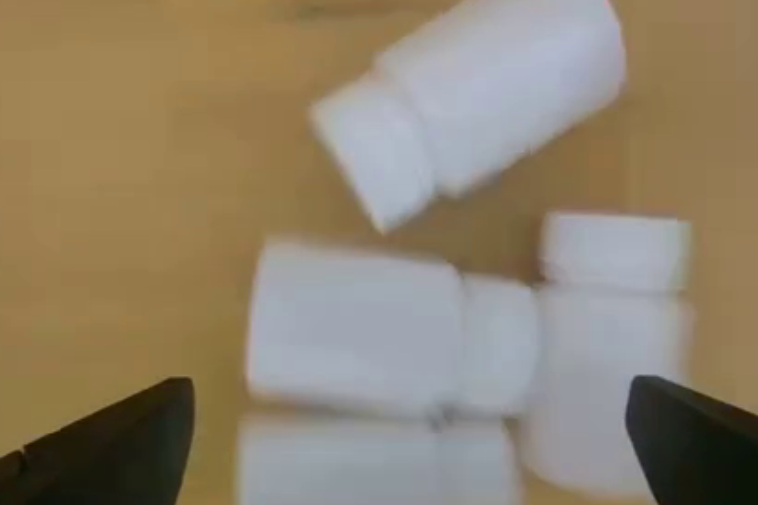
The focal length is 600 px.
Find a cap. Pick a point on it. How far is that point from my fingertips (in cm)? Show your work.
Where the fingertips would meet: at (415, 398), depth ~ 10.9 cm
Cap: at (604, 250), depth ~ 14.3 cm
Forward = object depth - fingertip depth = 14.3 - 10.9 = 3.4 cm
Right of the fingertips ~ 4.9 cm
Down from the fingertips ~ -3.0 cm
Straight-line distance = sqrt(forward**2 + right**2 + down**2) = sqrt(3.4**2 + 4.9**2 + (-3.0)**2) = 6.7 cm
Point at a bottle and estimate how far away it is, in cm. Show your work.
Position in the image: (511, 67)
Edges: (343, 170), (609, 7)
Size in pixels = sqrt((609 - 343)**2 + (170 - 7)**2) = 312 px
Physical size ~ 6.8 cm
Depth = focal length * physical size / size in pixels = 600 * 6.8 / 312 = 13.1 cm
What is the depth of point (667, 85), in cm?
17.4
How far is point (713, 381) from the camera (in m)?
0.188
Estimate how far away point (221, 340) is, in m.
0.179
